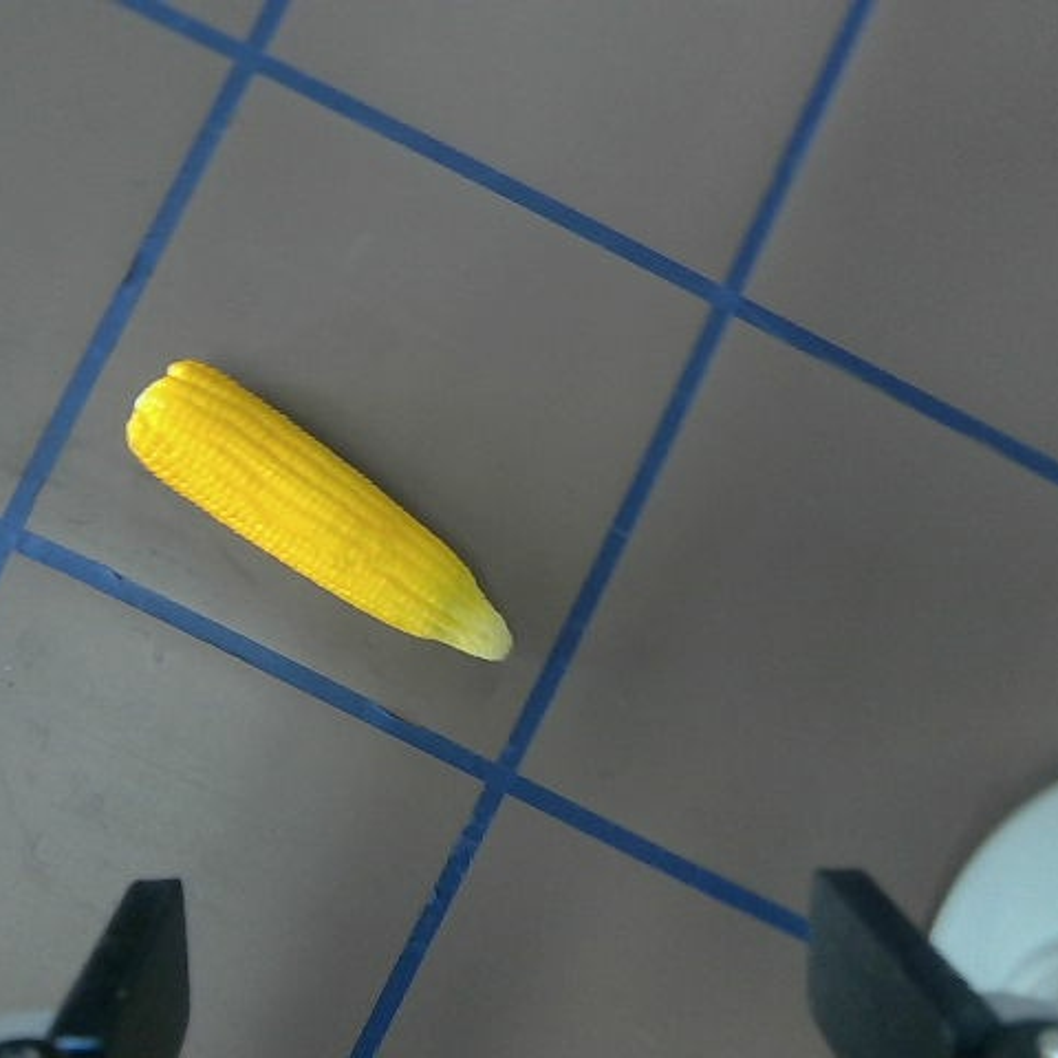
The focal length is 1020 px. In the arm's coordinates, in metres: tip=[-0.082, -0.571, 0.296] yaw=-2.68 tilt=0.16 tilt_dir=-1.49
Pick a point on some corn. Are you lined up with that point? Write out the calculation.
Corn: pixel (206, 435)
Where the gripper would land: (399, 690)
Error right in the picture: about -0.078 m
Error up in the picture: about 0.107 m
Picture right, in the arm's axes = (cos(yaw), sin(yaw)) = (cos(-2.68), sin(-2.68)) = (-0.895, -0.445)
Picture up, in the arm's axes = (-sin(yaw), cos(yaw)) = (0.445, -0.895)
Move = error right * picture right + error up * picture up = -0.078 * (-0.895, -0.445) + 0.107 * (0.445, -0.895) = (0.117, -0.061) m
Target = tip + move = (-0.082, -0.571) + (0.117, -0.061) = (0.035, -0.632) m
Length of the move = sqrt(0.117^2 + (-0.061)^2) = 0.132 m
Lined up (within 0.02 m)? 0.132 >= 0.02, so no
